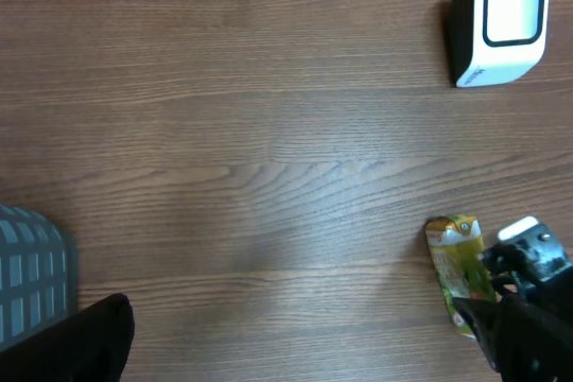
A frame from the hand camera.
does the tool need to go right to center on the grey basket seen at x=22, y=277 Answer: No
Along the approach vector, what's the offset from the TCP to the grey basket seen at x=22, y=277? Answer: 5.9 in
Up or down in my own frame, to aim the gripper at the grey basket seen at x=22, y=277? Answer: Down
